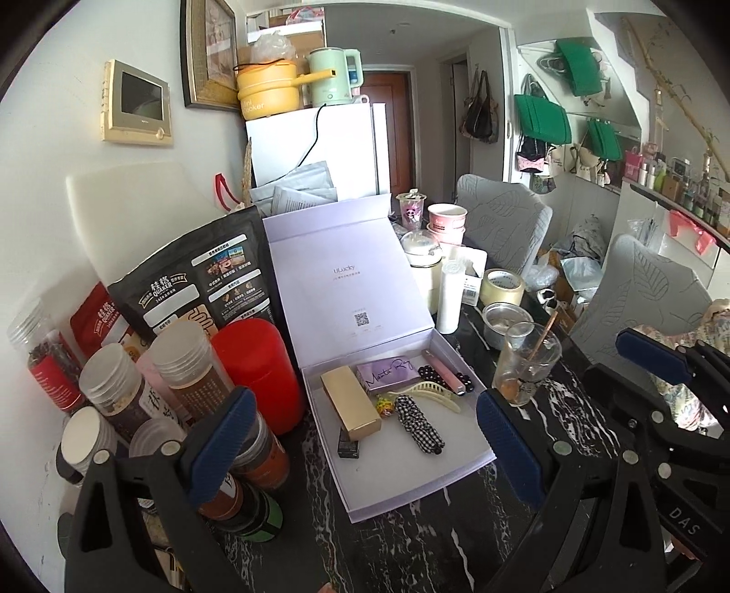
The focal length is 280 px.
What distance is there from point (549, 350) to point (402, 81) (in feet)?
13.139

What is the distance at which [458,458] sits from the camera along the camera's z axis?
317 millimetres

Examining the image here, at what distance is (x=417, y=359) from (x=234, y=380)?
0.977 ft

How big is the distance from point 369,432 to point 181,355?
0.242 metres

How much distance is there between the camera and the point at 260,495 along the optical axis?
234mm

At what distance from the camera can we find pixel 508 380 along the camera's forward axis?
0.345m

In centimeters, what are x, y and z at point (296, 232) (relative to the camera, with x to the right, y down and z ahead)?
(-11.7, -13.1, 46.5)

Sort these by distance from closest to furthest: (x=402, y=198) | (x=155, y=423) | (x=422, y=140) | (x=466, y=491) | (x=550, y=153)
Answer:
(x=155, y=423) < (x=466, y=491) < (x=402, y=198) < (x=550, y=153) < (x=422, y=140)

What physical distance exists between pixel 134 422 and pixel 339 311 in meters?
0.324

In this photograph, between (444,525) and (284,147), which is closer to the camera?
(444,525)

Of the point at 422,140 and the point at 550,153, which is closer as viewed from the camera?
the point at 550,153

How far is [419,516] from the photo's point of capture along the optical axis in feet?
0.859

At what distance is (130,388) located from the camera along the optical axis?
163mm

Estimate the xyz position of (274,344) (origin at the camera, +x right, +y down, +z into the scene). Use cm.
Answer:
(-10.5, 4.2, 31.7)

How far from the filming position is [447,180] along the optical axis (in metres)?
2.988

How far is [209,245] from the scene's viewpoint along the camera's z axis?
0.328 meters

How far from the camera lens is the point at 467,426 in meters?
0.353

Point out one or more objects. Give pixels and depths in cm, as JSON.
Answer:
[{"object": "gold box", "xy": [351, 404], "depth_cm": 34.0}, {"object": "open lavender box", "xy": [438, 461], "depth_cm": 31.8}, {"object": "lollipop", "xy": [384, 405], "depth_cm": 37.2}, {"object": "red canister", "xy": [260, 370], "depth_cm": 29.6}, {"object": "dotted scrunchie", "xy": [429, 375], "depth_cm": 40.9}, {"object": "white tube", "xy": [450, 297], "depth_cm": 47.2}]
